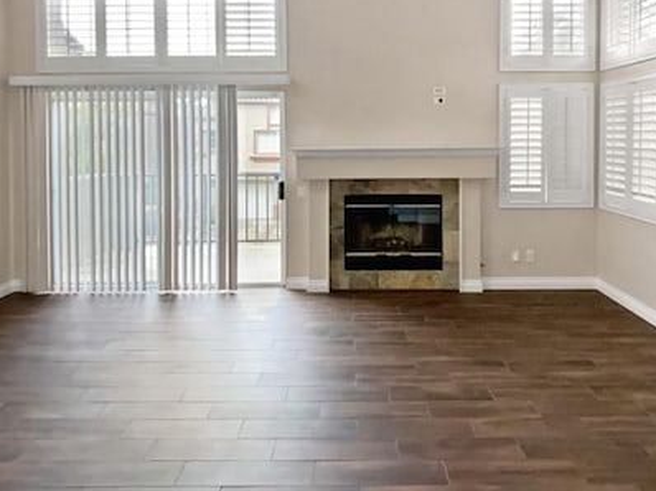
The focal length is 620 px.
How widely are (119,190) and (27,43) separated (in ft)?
5.45

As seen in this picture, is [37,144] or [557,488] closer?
[557,488]

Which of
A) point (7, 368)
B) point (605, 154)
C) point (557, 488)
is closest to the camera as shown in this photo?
point (557, 488)

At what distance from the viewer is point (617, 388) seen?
3551 millimetres

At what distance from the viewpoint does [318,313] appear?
17.0ft

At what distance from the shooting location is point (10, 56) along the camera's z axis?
5.84 meters

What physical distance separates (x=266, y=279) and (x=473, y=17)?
330 cm

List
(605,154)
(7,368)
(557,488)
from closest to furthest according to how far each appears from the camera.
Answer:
(557,488) < (7,368) < (605,154)

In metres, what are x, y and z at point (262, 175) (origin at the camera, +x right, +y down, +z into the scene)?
(-0.89, -0.97, 8.45)

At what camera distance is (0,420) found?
3238 millimetres

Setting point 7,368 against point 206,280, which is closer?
point 7,368

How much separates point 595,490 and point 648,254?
2.89 m

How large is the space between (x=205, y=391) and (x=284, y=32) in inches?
142

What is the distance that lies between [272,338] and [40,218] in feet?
9.45

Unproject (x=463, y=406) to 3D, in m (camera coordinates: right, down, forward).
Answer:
(0.72, 0.84, 3.33)

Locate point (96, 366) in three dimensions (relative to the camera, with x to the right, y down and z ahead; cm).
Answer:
(-146, 76, 401)

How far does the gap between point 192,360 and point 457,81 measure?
11.7ft

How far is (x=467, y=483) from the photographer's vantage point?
2.58 m

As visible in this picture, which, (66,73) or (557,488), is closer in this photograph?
(557,488)

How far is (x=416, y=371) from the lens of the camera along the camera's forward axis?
151 inches

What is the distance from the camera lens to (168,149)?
5.77m

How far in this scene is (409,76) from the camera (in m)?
5.81

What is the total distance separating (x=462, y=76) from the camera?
580 cm
